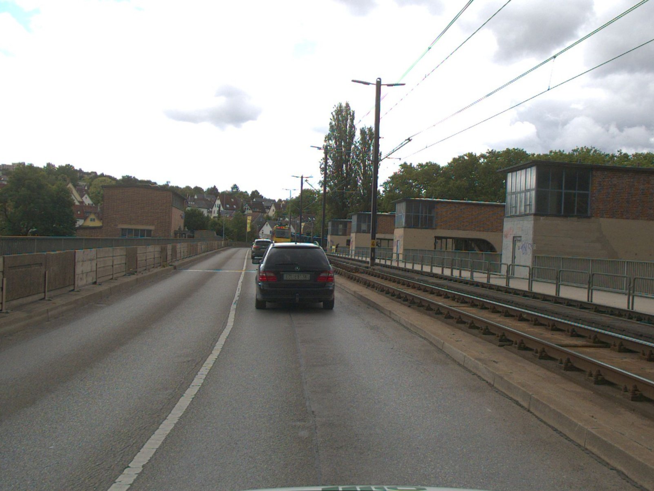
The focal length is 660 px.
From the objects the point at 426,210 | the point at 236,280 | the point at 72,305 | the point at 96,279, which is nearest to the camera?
the point at 72,305

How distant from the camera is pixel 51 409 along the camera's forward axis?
6.12 meters

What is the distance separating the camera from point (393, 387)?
7164mm

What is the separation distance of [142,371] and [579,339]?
670 centimetres

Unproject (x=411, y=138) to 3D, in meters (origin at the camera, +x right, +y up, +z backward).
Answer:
(4.53, 5.44, -35.10)

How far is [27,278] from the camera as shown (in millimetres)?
12298

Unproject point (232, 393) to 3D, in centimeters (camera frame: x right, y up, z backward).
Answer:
(-96, -144, -677)

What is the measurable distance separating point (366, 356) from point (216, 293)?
1006cm

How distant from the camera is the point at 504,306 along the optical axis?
47.6 ft

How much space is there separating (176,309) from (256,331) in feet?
12.3

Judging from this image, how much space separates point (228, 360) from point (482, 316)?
6.82 metres

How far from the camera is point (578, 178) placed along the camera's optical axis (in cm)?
3561

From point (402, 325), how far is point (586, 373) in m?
4.73

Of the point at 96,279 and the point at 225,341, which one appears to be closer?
the point at 225,341

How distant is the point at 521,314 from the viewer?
13197mm

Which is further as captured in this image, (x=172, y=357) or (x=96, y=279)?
(x=96, y=279)

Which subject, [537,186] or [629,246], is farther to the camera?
[537,186]

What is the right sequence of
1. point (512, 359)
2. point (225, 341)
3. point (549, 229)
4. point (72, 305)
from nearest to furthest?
point (512, 359) → point (225, 341) → point (72, 305) → point (549, 229)

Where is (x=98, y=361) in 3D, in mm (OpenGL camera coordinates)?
(-2866, -1383, -8343)

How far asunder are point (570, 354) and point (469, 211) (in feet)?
171

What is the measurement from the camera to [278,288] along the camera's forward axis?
1361 centimetres

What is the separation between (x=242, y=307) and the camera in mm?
14943

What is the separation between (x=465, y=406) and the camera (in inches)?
251
